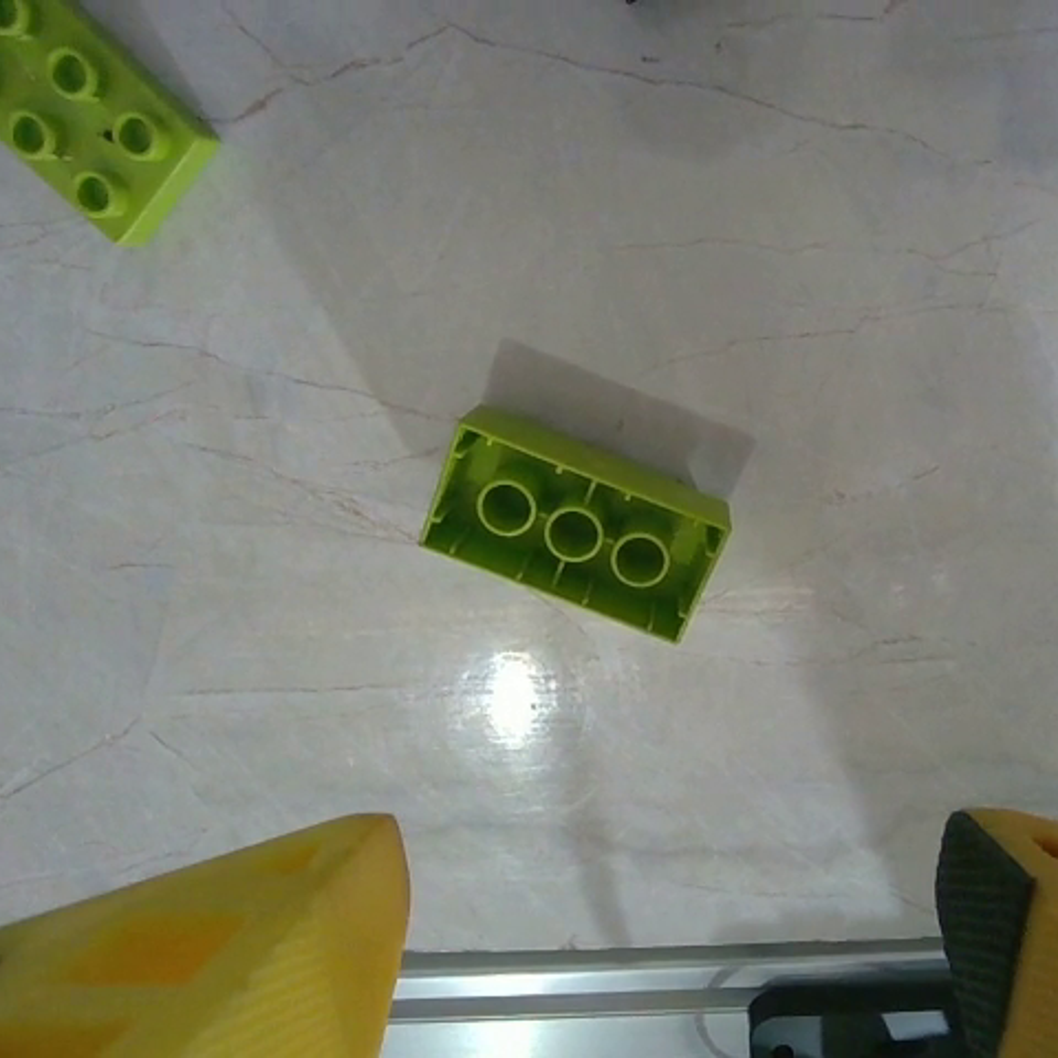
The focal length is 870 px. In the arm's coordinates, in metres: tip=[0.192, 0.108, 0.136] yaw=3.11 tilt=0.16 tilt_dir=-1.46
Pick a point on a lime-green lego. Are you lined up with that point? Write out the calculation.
Lime-green lego: pixel (56, 87)
Spot straight below the gripper: (680, 534)
Error right in the image ≈ -0.125 m
Error up in the image ≈ 0.098 m
Image right, in the arm's axes = (cos(yaw), sin(yaw)) = (cos(3.11), sin(3.11)) = (-1.000, 0.032)
Image up, in the arm's axes = (-sin(yaw), cos(yaw)) = (-0.032, -1.000)
Move = error right × image right + error up × image up = -0.125 × (-1.000, 0.032) + 0.098 × (-0.032, -1.000) = (0.122, -0.102) m
Goal = tip + move = (0.192, 0.108) + (0.122, -0.102) = (0.314, 0.006) m
Distance to move = √(0.122² + (-0.102)²) = 0.159 m
Lined up (within 0.02 m)? 0.159 ≥ 0.02, so no
